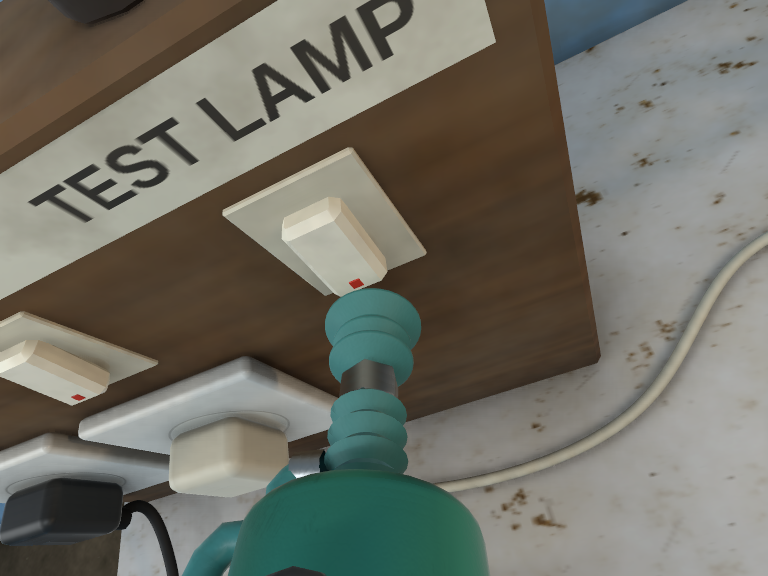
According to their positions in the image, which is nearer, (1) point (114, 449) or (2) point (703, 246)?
(1) point (114, 449)

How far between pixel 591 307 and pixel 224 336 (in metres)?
0.14

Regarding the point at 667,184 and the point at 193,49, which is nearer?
the point at 193,49

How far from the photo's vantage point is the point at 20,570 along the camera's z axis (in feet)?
4.47

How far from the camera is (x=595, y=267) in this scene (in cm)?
27.6

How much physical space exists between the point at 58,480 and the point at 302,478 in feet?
0.69

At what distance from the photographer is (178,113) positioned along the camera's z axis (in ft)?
0.28

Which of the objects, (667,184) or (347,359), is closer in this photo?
(347,359)

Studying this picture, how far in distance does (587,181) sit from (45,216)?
287 mm

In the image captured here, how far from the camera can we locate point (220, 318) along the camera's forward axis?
5.84 inches

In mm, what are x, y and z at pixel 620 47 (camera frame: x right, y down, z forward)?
(165, -167, 334)

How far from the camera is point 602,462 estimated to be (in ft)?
0.77

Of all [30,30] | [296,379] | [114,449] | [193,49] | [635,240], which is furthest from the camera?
[635,240]

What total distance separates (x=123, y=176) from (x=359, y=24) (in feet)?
0.18

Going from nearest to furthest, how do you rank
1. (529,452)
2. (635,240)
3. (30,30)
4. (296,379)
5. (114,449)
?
(30,30) < (296,379) < (114,449) < (529,452) < (635,240)

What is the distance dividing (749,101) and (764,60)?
0.03 metres

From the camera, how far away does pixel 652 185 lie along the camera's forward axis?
282 mm

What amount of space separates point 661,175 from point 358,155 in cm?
24.9

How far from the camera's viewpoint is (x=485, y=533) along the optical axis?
0.24m

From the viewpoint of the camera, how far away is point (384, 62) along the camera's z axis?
8.5 centimetres

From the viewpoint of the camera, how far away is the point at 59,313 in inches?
5.18

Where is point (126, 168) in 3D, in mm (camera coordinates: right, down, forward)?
(-51, -24, 94)

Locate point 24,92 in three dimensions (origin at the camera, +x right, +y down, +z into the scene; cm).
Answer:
(-6.6, -3.6, 8.7)
